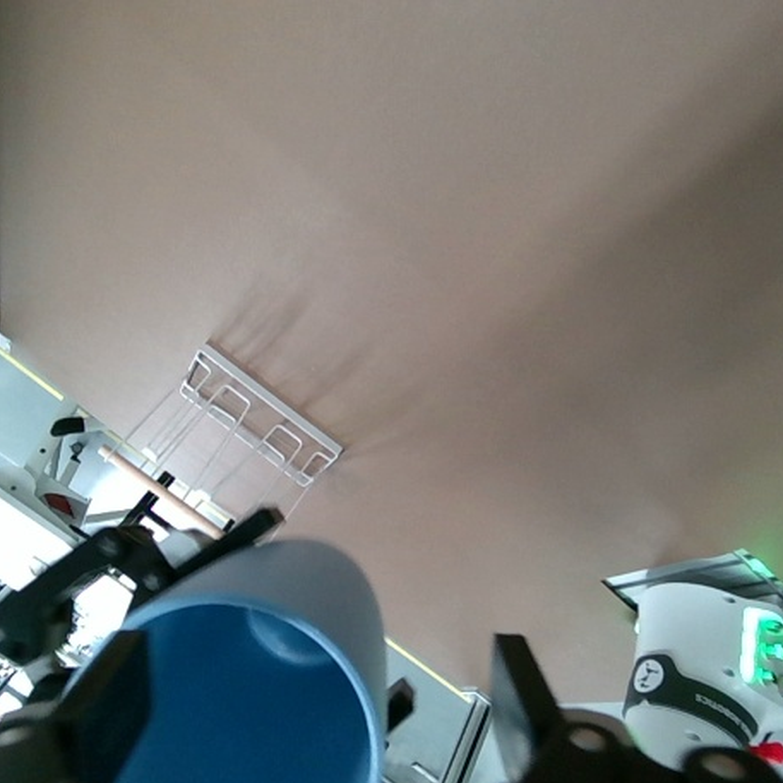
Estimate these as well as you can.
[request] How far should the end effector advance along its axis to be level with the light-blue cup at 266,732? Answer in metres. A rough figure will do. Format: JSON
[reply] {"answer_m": 0.08}
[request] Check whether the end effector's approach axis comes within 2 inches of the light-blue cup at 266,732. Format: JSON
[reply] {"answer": false}
